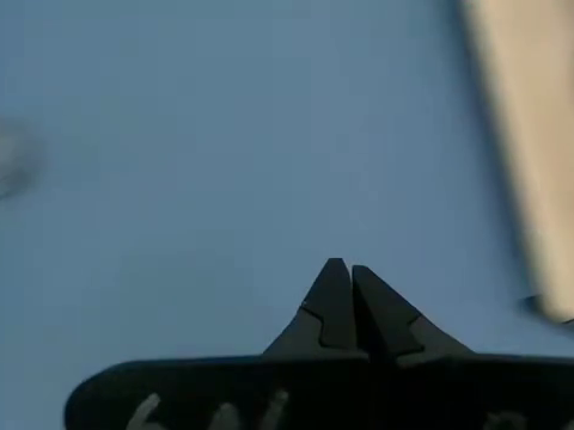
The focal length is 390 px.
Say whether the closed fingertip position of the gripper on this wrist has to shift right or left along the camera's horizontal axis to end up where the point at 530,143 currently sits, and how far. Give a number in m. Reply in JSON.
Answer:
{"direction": "right", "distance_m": 0.161}

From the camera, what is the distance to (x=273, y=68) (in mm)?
326

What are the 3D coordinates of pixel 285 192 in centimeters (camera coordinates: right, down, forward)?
(-0.1, -1.8, 32.8)

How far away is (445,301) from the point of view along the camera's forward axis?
32.5 cm

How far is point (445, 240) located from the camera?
1.062 feet

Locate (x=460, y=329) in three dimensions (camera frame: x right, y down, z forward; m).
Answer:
(0.151, 0.099, 0.324)

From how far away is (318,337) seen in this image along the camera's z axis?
65mm

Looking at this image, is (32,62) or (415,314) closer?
(415,314)

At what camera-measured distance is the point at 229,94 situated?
0.33 metres

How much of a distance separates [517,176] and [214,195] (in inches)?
9.47

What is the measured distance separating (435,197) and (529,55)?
12.5cm

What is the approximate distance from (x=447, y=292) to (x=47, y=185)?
13.72 inches

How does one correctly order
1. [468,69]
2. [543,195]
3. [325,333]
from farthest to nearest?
1. [468,69]
2. [543,195]
3. [325,333]

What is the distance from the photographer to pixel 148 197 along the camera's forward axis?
33.2cm

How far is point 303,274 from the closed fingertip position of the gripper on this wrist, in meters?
0.22

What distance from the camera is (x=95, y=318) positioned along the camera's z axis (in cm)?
33.6

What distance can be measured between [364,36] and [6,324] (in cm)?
38.4

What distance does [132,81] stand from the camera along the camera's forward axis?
0.33 m

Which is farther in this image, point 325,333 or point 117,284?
point 117,284

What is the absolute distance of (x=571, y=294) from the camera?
273mm

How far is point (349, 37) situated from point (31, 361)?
1.250 feet

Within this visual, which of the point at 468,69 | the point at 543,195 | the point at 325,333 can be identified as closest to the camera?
the point at 325,333

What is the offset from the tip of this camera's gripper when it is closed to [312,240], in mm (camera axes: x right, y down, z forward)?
(4, 3, 220)

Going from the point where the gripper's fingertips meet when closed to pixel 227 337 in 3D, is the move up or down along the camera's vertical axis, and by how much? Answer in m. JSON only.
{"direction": "down", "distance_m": 0.085}

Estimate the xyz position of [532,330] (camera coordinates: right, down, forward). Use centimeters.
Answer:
(21.5, 10.1, 32.2)

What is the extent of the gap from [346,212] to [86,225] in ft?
0.71

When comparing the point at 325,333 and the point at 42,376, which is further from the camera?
the point at 42,376
